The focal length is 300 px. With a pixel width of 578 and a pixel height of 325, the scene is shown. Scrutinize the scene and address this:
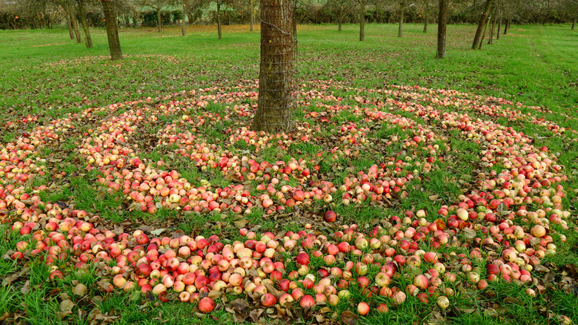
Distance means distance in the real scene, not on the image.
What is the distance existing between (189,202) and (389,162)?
3.06 meters

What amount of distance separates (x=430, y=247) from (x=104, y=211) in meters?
3.96

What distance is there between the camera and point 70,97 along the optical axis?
916cm

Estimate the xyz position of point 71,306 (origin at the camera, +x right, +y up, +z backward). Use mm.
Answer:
(-1775, -1176, -2475)

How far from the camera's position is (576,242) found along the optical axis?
327 centimetres

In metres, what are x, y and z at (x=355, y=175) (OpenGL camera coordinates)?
(1.01, -0.20, -4.60)

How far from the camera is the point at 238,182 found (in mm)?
4527

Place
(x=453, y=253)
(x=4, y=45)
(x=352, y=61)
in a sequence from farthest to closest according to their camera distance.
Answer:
(x=4, y=45)
(x=352, y=61)
(x=453, y=253)

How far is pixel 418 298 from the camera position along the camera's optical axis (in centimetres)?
262

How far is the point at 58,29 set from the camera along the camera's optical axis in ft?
151

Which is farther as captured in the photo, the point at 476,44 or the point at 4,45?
the point at 4,45

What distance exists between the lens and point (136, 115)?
7027mm

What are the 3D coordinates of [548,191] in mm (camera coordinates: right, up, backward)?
(3399, -373, -3969)

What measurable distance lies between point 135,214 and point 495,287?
397 cm

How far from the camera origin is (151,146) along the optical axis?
222 inches

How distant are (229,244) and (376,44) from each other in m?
26.1

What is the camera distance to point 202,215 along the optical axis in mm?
3805

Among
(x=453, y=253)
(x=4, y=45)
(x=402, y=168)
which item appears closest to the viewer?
(x=453, y=253)

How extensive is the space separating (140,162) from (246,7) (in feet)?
88.7

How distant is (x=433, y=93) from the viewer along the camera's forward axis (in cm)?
901

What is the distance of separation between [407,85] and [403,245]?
832 cm

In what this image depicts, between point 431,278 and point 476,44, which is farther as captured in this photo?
point 476,44
